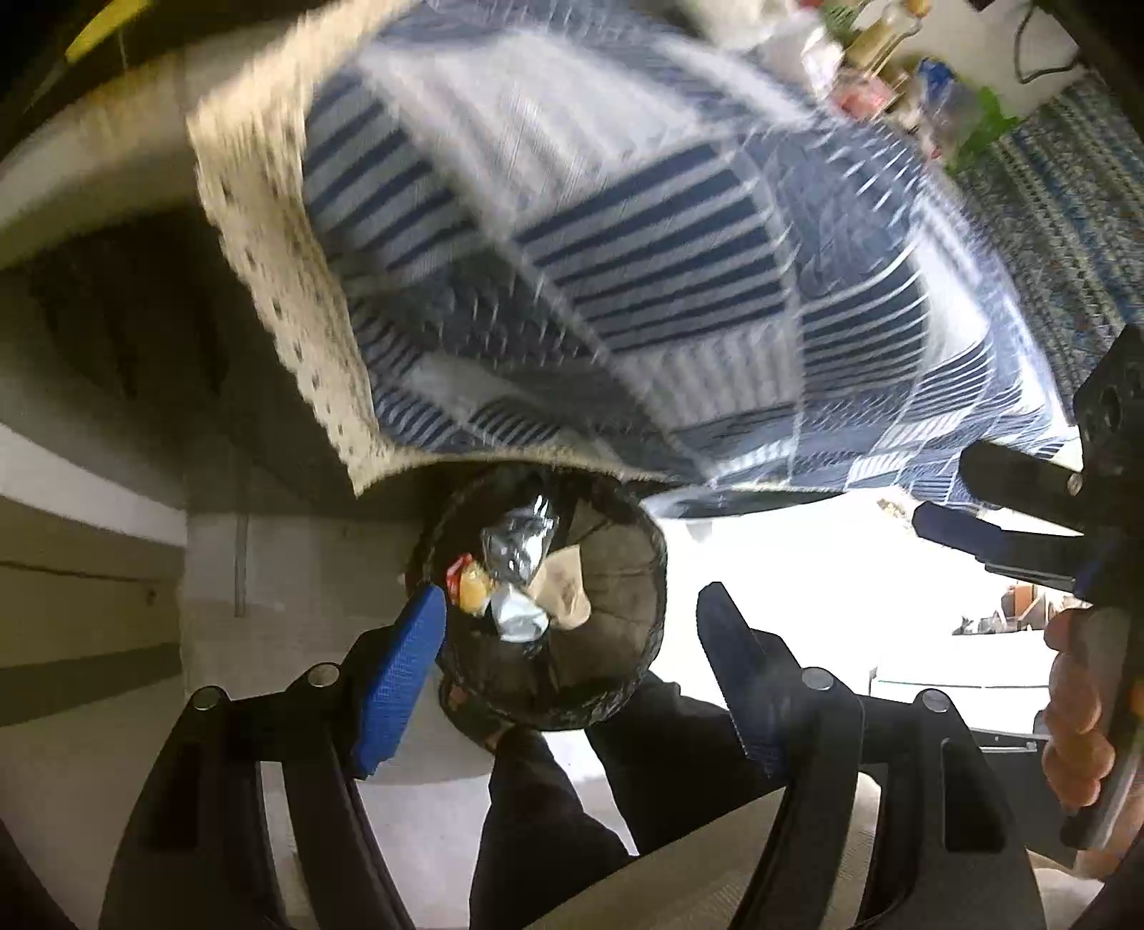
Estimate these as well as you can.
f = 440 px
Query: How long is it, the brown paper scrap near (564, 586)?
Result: approx. 8.3cm
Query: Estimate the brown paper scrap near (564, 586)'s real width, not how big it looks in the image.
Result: approx. 5.9cm
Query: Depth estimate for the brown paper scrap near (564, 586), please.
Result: approx. 46.3cm
